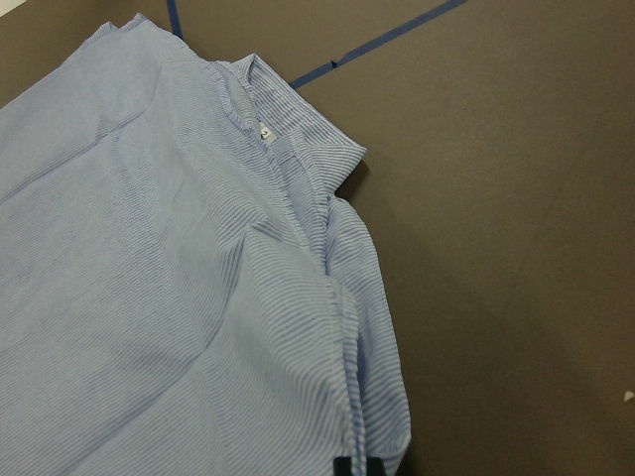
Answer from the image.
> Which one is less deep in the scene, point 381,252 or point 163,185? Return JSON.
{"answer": "point 381,252"}
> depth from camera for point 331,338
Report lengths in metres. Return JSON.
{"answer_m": 0.189}
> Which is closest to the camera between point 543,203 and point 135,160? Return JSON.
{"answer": "point 543,203"}
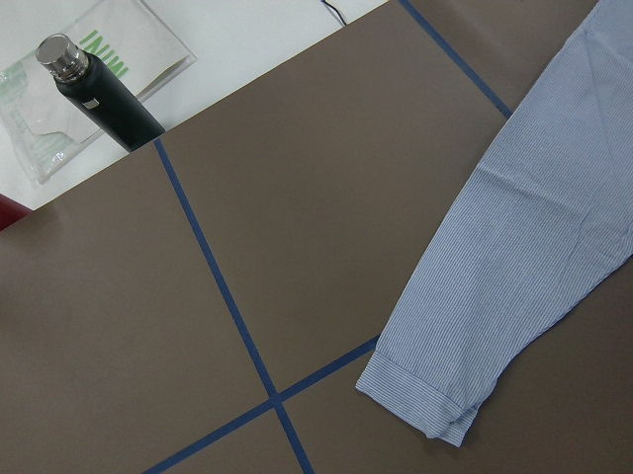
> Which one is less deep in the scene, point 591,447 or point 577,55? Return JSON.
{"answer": "point 591,447"}
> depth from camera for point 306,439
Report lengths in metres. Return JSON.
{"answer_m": 0.478}
